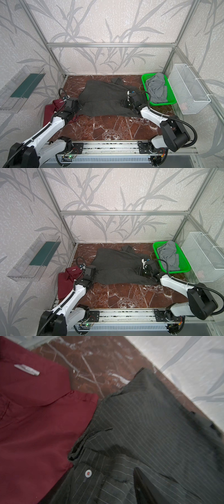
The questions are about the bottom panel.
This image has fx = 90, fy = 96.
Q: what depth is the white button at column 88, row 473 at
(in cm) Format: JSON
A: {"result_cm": 16.8}
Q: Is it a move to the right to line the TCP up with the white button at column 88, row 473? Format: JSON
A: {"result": false}
